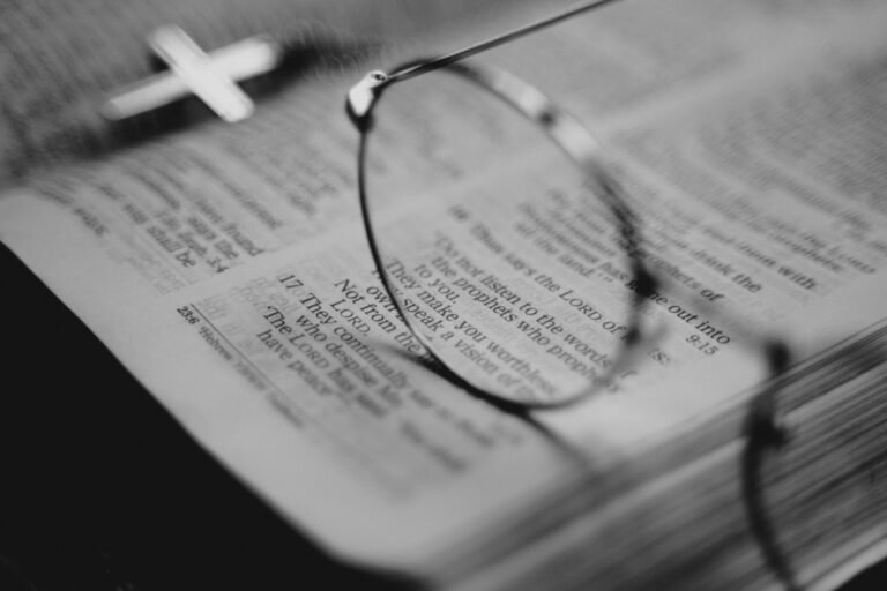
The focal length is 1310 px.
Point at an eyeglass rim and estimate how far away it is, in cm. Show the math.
Location: (561, 140)
Opposite edges: (412, 60), (620, 368)
Size in pixels = √((620 - 412)² + (368 - 60)²) = 372 px
True size ≈ 5.0 cm
Distance from the camera = focal length · true size / size in pixels = 1310 · 5.0 / 372 = 17.6 cm
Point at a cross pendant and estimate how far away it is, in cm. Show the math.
Location: (198, 76)
Opposite edges: (105, 102), (278, 58)
Size in pixels = √((278 - 105)² + (102 - 58)²) = 179 px
True size ≈ 3.2 cm
Distance from the camera = focal length · true size / size in pixels = 1310 · 3.2 / 179 = 23.4 cm
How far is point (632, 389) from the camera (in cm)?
17.1
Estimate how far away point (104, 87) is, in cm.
23.4
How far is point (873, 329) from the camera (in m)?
0.176
